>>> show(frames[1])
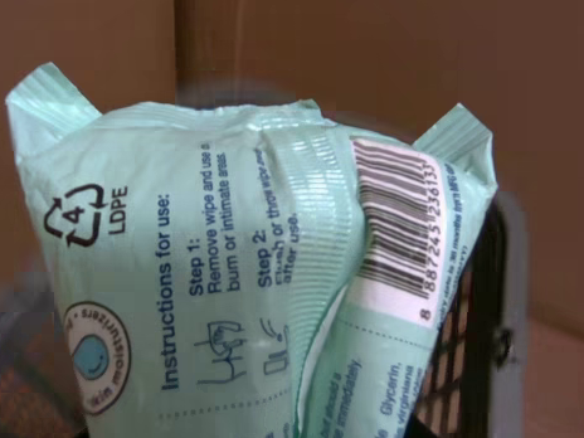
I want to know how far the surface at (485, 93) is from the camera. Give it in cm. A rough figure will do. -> 43 centimeters
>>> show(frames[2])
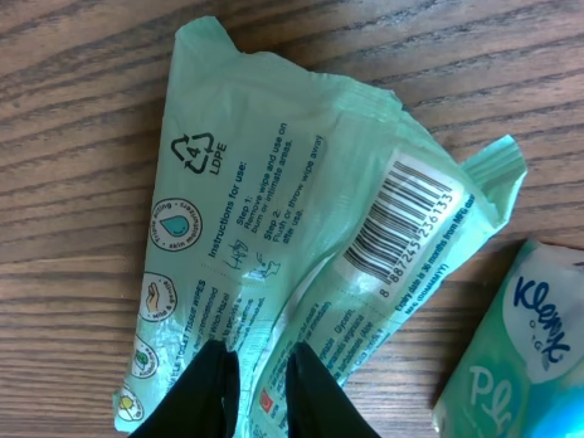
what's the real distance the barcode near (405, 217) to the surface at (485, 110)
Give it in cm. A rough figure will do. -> 4 centimeters
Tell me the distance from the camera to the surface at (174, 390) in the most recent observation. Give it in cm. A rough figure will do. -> 7 centimeters
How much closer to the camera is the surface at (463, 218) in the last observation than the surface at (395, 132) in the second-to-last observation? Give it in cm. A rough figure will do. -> 41 centimeters
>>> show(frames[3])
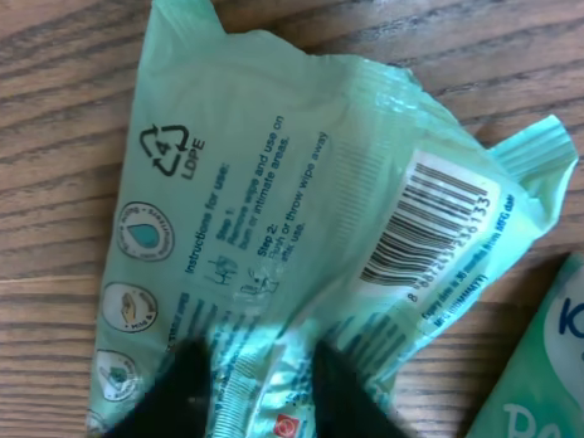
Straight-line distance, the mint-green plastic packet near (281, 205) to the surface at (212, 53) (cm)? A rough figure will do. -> 3 centimeters
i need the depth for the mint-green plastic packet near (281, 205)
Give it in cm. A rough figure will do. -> 8 centimeters
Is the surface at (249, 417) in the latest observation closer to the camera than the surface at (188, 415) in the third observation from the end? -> no
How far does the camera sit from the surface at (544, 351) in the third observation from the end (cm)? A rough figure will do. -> 60 centimeters
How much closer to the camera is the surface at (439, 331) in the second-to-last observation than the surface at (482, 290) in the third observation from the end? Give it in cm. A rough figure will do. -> 18 centimeters
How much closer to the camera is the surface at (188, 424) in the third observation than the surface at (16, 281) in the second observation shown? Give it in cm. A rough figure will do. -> 6 centimeters
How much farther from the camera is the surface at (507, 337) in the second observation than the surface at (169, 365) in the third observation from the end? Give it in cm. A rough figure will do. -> 5 centimeters
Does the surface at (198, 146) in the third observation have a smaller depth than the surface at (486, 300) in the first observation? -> yes
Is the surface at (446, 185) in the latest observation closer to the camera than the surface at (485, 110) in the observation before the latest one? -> yes
